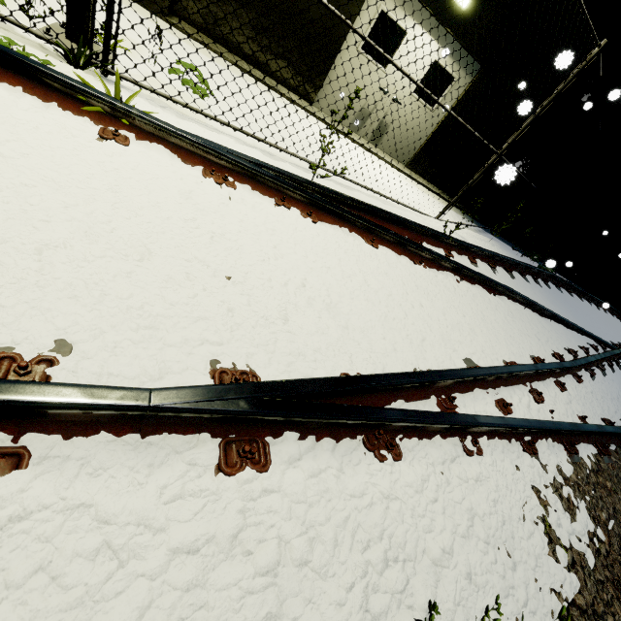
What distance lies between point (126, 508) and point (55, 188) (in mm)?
1575

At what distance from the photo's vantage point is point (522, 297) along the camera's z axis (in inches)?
185

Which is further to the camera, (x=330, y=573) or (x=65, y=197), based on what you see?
(x=65, y=197)

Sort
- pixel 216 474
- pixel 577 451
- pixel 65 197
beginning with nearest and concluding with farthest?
pixel 216 474, pixel 65 197, pixel 577 451

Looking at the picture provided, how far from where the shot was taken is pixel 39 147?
170cm

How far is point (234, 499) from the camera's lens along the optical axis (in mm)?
1093

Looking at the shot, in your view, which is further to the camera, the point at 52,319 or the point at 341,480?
the point at 341,480

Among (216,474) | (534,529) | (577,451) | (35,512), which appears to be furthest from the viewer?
(577,451)

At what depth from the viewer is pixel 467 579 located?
1448 millimetres

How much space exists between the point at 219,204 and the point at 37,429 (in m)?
1.76

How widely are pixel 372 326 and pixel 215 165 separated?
1765mm

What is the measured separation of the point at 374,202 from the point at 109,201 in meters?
3.49

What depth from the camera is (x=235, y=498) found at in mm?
1096

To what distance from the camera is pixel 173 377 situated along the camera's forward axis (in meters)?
1.26

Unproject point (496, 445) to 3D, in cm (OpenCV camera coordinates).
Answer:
(128, 93, 214)

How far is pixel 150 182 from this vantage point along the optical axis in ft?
6.62

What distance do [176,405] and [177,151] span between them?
6.80 ft

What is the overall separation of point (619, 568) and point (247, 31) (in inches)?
344

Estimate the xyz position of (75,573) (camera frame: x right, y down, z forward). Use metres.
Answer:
(-0.61, 0.68, 0.81)

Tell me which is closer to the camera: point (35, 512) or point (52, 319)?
point (35, 512)

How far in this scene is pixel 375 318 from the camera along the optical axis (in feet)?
7.84

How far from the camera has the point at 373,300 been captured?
259cm

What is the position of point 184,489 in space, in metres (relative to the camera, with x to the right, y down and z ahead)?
(-0.42, 0.60, 1.04)
